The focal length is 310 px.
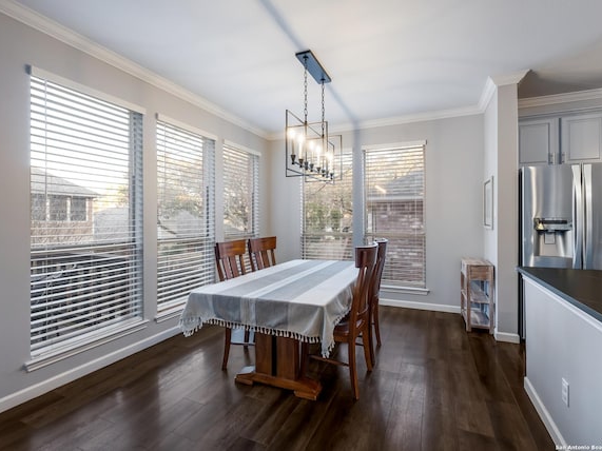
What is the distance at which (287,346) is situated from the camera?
2.21 metres

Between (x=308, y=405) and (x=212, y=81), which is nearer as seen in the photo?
(x=308, y=405)

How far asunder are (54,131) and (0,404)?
6.15 ft

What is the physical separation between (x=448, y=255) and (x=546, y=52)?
2.35m

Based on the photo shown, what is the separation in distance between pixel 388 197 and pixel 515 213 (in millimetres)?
1609

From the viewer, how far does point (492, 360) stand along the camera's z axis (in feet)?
8.54

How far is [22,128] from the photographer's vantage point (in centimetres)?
214

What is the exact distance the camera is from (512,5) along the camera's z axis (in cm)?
200

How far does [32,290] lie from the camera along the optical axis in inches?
86.7

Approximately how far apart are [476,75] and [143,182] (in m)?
3.41

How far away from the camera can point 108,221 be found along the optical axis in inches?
106

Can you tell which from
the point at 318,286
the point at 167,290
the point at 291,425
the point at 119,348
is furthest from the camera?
the point at 167,290

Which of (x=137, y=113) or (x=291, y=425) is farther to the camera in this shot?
(x=137, y=113)

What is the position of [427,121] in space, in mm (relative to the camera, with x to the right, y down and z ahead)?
(1705, -1396, 4057)

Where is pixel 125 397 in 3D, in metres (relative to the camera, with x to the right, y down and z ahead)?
(-1.21, 1.20, 2.15)

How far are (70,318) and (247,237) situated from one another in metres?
2.42

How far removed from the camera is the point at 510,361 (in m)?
2.58

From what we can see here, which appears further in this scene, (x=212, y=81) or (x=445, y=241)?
(x=445, y=241)

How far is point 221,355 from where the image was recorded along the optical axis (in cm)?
280

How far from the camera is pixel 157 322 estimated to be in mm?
3116

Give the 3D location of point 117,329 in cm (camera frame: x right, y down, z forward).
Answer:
(-161, 91, 273)

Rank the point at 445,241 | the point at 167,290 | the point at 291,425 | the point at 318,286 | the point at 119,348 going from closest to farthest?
the point at 291,425, the point at 318,286, the point at 119,348, the point at 167,290, the point at 445,241

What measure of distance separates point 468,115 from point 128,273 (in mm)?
4279
